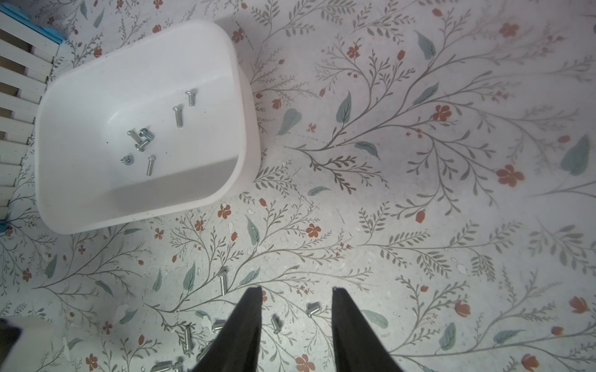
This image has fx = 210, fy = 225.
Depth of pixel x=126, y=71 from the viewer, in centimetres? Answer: It's about 23.2 cm away.
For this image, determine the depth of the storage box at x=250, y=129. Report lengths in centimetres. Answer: That's 18.9 cm.
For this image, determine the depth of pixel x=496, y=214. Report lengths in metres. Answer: 0.183 m from the camera.
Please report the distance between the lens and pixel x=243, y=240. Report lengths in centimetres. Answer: 23.4 cm.
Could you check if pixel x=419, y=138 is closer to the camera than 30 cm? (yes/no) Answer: yes
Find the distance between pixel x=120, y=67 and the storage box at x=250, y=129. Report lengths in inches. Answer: Roughly 6.7 in.
